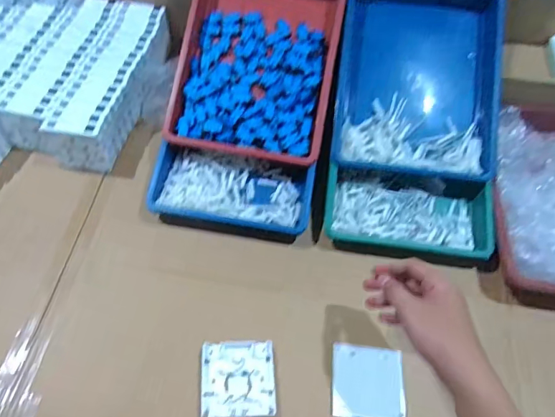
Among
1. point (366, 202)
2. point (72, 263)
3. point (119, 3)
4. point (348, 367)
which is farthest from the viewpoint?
point (119, 3)

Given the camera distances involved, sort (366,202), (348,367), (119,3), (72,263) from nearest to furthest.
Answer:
(348,367) < (72,263) < (366,202) < (119,3)

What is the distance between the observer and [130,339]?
1.818 feet

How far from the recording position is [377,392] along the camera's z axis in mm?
517

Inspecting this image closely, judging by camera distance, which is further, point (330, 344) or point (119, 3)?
point (119, 3)

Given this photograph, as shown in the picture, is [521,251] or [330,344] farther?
[521,251]

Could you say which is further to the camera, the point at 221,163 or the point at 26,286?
the point at 221,163

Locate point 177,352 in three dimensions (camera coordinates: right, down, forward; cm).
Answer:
(-13.7, 19.7, 56.9)

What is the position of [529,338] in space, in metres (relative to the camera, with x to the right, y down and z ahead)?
(0.342, 0.177, 0.593)

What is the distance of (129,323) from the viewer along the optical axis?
0.561 metres

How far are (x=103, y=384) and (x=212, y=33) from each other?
548mm

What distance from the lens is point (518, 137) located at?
2.330 feet

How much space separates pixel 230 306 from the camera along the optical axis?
0.611 m

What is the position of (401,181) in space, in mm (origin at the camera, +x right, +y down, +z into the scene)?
(188, -41, 667)

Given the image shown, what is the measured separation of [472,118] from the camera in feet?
2.240

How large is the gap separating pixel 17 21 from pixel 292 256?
0.629 m

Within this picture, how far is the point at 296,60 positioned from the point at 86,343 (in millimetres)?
511

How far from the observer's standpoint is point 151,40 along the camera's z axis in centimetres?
74.5

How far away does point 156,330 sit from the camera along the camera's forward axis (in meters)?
0.571

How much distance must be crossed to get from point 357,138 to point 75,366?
1.649 feet

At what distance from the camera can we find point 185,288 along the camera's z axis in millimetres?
599

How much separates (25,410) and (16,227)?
10.56 inches

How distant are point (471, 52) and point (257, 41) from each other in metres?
0.337
